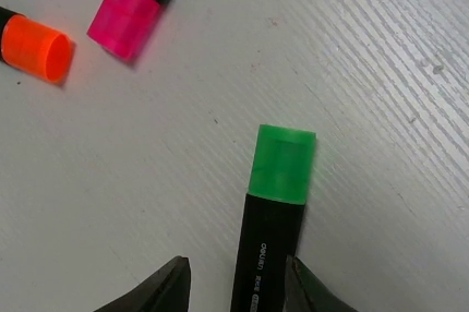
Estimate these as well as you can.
**Question:** Along the approach direction, how far must the gripper still advance to reach the orange-capped marker at (0, 33)?
**Answer:** Approx. 137 mm

**Question:** How far is it from the fingertips to the green marker at (281, 167)?
**Answer:** Approx. 59 mm

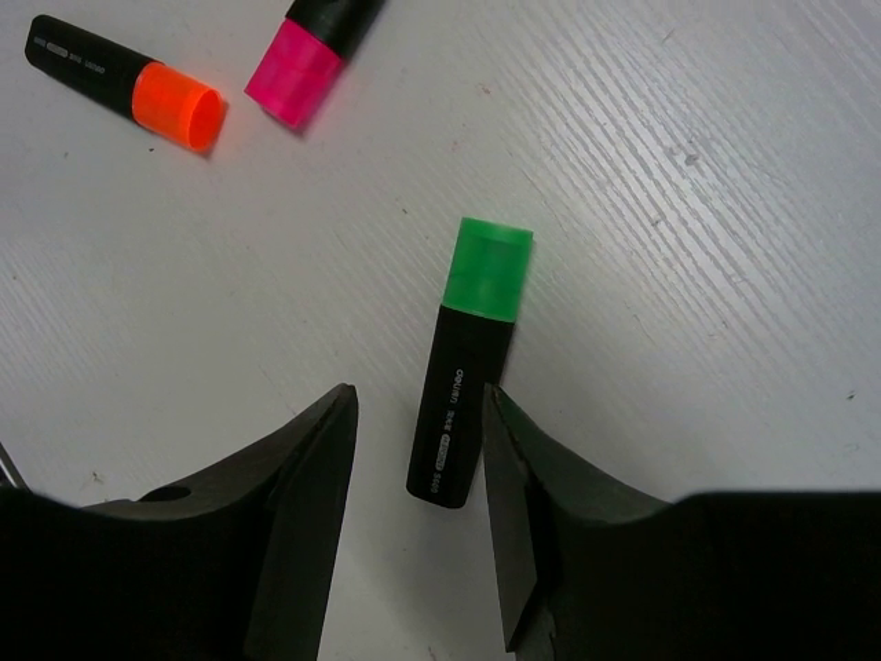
**Question:** Along the approach direction, how far must the gripper still advance to reach the green marker at (490, 255)?
**Answer:** Approx. 58 mm

**Question:** How far is it from the fingertips to the pink-capped marker at (320, 35)?
**Answer:** Approx. 143 mm

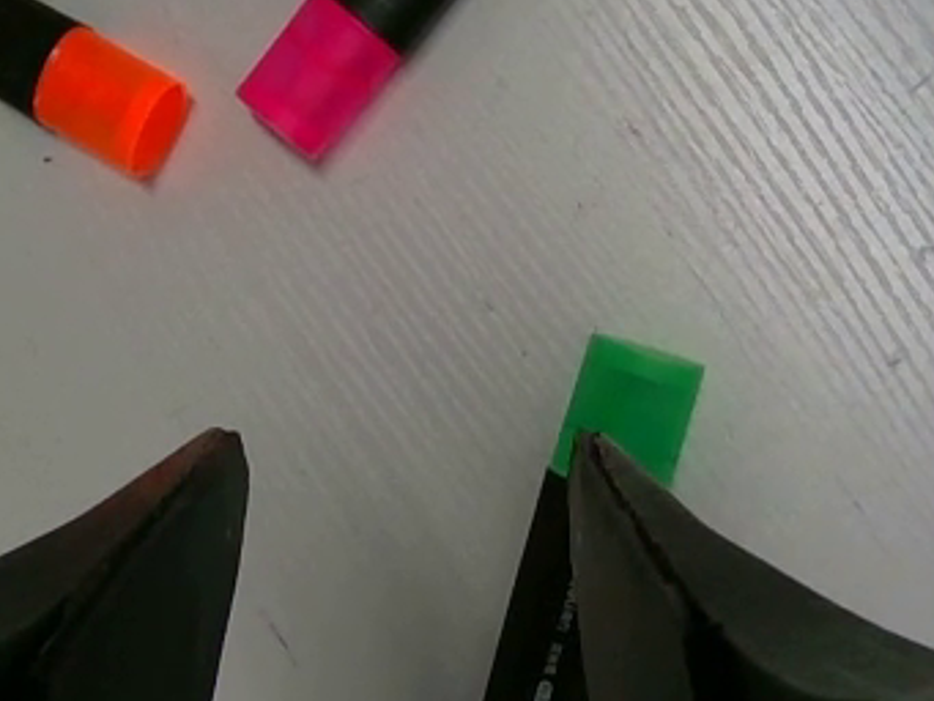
**Question:** Along the approach direction, how far must the gripper still advance to reach the green marker at (634, 392)?
**Answer:** Approx. 57 mm

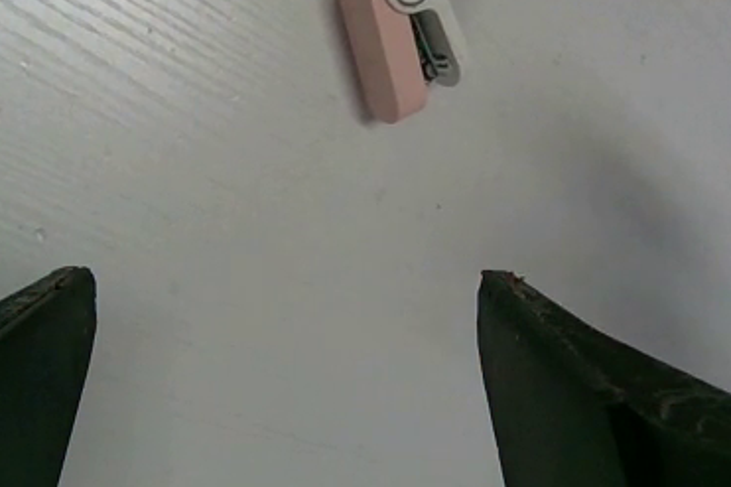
**Question:** Along the approach direction, how far must the gripper still advance to reach the clip at (400, 24)?
**Answer:** Approx. 158 mm

